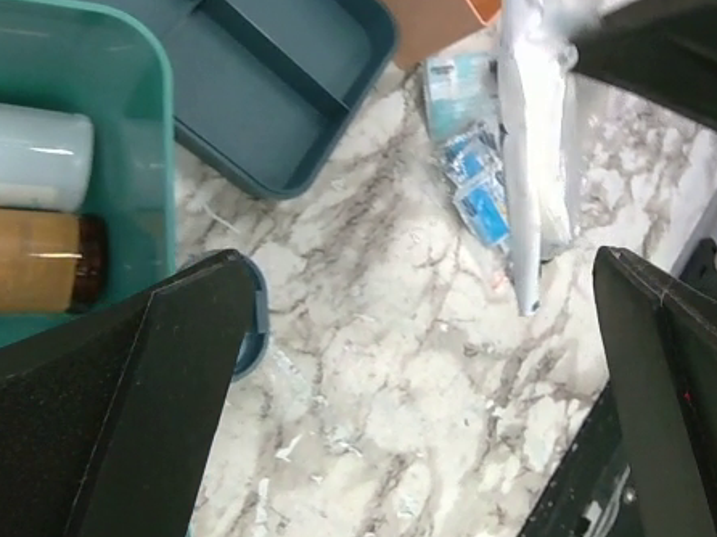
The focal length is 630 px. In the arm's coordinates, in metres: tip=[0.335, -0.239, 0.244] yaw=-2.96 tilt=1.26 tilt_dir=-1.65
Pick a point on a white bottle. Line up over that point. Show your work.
White bottle: at (10, 153)
Where the gripper would land: (157, 321)
Error right in the image ≈ -0.076 m
Error up in the image ≈ 0.060 m
Image right, in the arm's axes = (cos(yaw), sin(yaw)) = (cos(-2.96), sin(-2.96)) = (-0.984, -0.181)
Image up, in the arm's axes = (-sin(yaw), cos(yaw)) = (0.181, -0.984)
Move = error right * image right + error up * image up = -0.076 * (-0.984, -0.181) + 0.060 * (0.181, -0.984) = (0.086, -0.045) m
New position = tip + move = (0.335, -0.239) + (0.086, -0.045) = (0.421, -0.284) m
Distance to move = sqrt(0.086^2 + (-0.045)^2) = 0.097 m
Lined up already (within 0.02 m)? 0.097 >= 0.02, so no
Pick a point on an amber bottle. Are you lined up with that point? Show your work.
Amber bottle: at (4, 259)
Where the gripper would land: (157, 321)
Error right in the image ≈ -0.072 m
Error up in the image ≈ 0.017 m
Image right, in the arm's axes = (cos(yaw), sin(yaw)) = (cos(-2.96), sin(-2.96)) = (-0.984, -0.181)
Image up, in the arm's axes = (-sin(yaw), cos(yaw)) = (0.181, -0.984)
Move = error right * image right + error up * image up = -0.072 * (-0.984, -0.181) + 0.017 * (0.181, -0.984) = (0.074, -0.004) m
New position = tip + move = (0.335, -0.239) + (0.074, -0.004) = (0.409, -0.243) m
Distance to move = sqrt(0.074^2 + (-0.004)^2) = 0.074 m
Lined up (within 0.02 m)? 0.074 >= 0.02, so no
